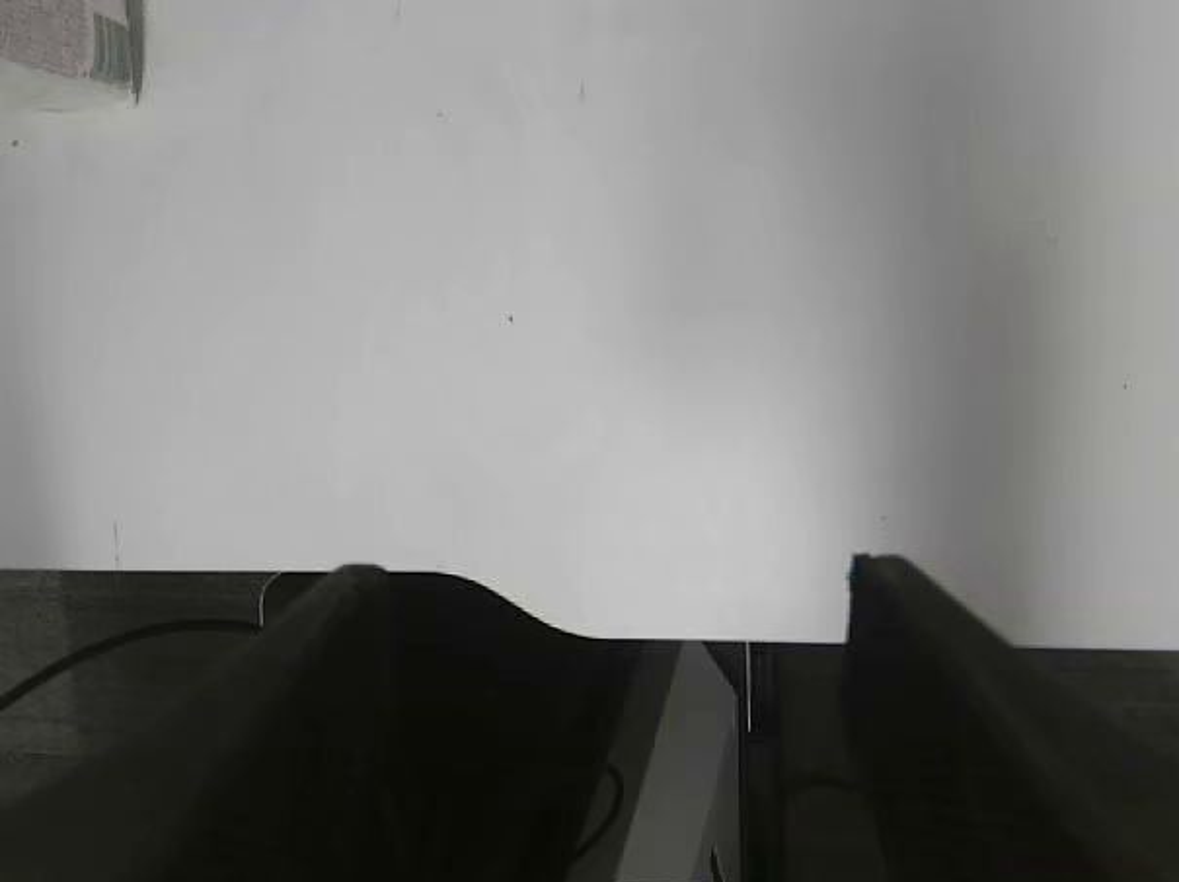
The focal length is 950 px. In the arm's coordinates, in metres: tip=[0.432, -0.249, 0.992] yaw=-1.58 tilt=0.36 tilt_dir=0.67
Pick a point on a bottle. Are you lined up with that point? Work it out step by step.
Bottle: pixel (76, 49)
Spot straight below the gripper: (749, 419)
Offset right in the image: about -0.213 m
Offset up in the image: about 0.119 m
Image right, in the arm's axes = (cos(yaw), sin(yaw)) = (cos(-1.58), sin(-1.58)) = (-0.009, -1.000)
Image up, in the arm's axes = (-sin(yaw), cos(yaw)) = (1.000, -0.009)
Move = offset right * image right + offset up * image up = -0.213 * (-0.009, -1.000) + 0.119 * (1.000, -0.009) = (0.121, 0.212) m
Target = tip + move = (0.432, -0.249) + (0.121, 0.212) = (0.553, -0.037) m
Length of the move = sqrt(0.121^2 + 0.212^2) = 0.244 m
Lined up (within 0.02 m)? 0.244 >= 0.02, so no
